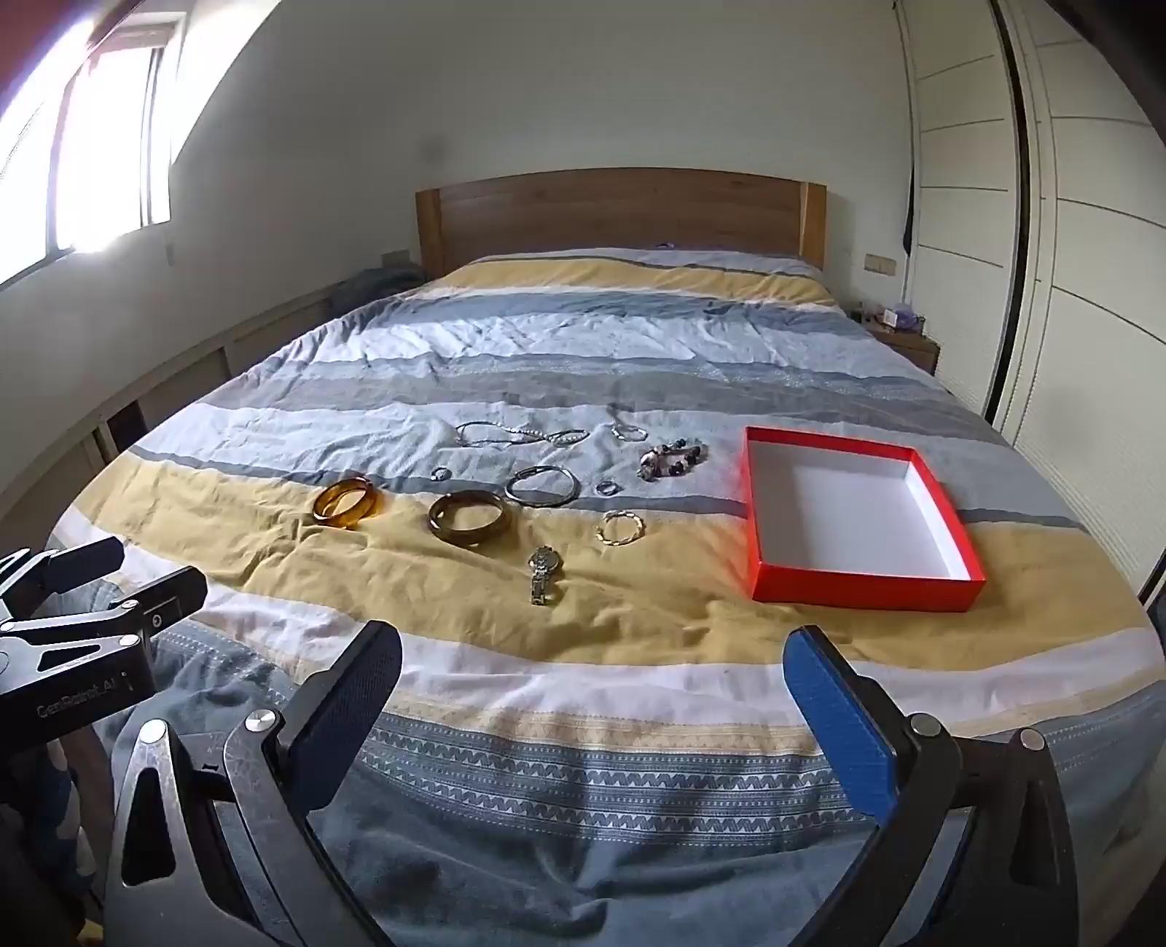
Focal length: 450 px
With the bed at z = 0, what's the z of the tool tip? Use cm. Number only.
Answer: 13.8
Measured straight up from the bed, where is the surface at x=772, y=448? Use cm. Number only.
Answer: 2.0
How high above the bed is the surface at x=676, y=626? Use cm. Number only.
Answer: 0.0
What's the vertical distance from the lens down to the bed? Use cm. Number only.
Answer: 24.2
